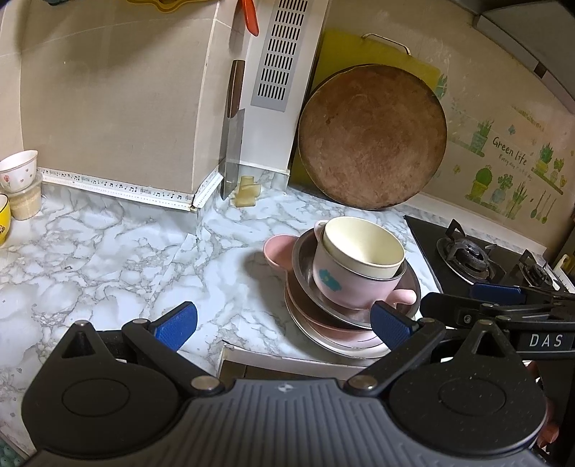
sensor-to-steel bowl at pixel (306, 259) distance (inches) ... 14
real distance the pink eared dish at pixel (276, 249) to the spot at pixel (374, 404) (inches) ... 14
dist the steel bowl at pixel (306, 259) to the cream bowl at pixel (363, 247) (inches) ... 4
camera proximity the pink handled bowl at pixel (344, 287) vs the spot at pixel (374, 404) ... spot at pixel (374, 404)
the pink eared dish at pixel (276, 249) range from camera (inches) ... 16
